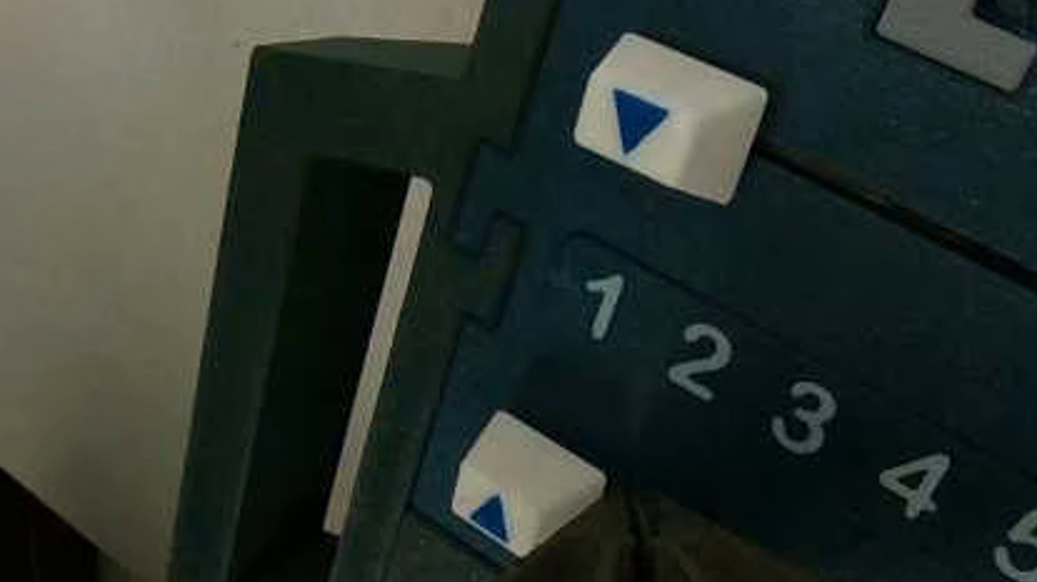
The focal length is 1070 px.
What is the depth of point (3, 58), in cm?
32.0
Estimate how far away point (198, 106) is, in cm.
28.4
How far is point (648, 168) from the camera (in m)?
0.114
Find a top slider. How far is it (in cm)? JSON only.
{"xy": [673, 121], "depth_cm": 11.0}
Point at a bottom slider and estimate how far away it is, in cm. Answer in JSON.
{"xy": [528, 483], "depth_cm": 14.1}
